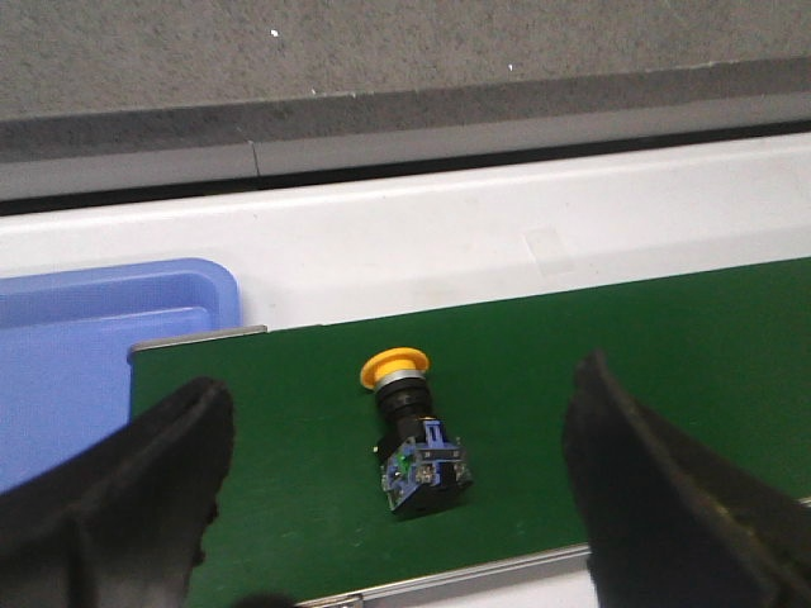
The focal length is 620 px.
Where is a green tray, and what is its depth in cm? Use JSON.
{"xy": [711, 347], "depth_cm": 37.9}
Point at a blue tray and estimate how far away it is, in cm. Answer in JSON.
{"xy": [69, 323], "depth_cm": 43.8}
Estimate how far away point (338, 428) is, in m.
0.339
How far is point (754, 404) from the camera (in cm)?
35.9
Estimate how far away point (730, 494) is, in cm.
7.3
